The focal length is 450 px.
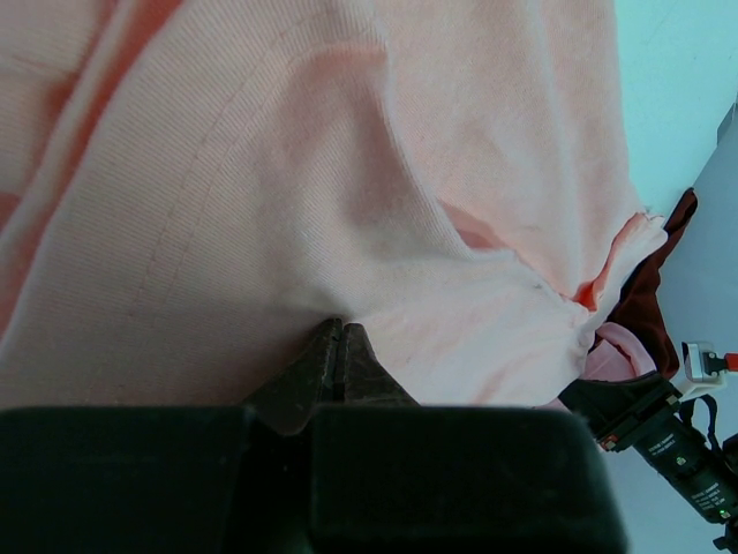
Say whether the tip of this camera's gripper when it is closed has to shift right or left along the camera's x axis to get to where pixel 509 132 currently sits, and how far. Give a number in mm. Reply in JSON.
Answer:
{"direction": "right", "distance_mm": 58}

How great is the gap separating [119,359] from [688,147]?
23.11 inches

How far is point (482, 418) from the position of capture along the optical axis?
0.111 ft

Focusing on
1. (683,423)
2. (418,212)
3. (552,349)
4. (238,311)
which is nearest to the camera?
(238,311)

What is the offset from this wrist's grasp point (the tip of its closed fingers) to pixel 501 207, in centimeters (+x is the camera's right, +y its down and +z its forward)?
(6.4, -4.8, 4.0)

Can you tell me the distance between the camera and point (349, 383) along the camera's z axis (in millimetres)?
92

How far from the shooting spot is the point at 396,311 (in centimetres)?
17.3

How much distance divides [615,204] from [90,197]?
0.288 m

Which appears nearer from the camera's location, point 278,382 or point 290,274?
point 278,382

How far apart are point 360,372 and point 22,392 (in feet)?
0.213

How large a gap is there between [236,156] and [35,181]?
0.034m

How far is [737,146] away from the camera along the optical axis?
0.686 m

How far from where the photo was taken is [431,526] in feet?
0.096

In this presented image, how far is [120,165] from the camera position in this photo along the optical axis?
74 mm

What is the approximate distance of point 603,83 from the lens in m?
0.188

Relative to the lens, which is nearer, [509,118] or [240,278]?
[240,278]

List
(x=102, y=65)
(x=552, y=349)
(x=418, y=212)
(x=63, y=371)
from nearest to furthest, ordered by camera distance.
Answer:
(x=102, y=65), (x=63, y=371), (x=418, y=212), (x=552, y=349)

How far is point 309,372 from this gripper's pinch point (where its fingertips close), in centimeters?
5.2

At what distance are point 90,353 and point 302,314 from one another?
0.056 m

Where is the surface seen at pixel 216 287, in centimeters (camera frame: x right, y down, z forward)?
(-3.3, 0.1, 10.2)

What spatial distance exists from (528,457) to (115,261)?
77 mm

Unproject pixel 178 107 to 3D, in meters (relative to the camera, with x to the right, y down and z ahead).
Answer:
(-0.031, -0.029, 0.076)

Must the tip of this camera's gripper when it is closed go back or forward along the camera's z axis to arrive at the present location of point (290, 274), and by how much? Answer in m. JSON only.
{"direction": "back", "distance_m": 0.032}

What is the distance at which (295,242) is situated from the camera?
0.371 feet

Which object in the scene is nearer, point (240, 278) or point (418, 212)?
point (240, 278)

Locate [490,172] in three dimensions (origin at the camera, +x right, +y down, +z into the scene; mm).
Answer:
(48, -40, 168)

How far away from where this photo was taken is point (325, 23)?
0.294ft
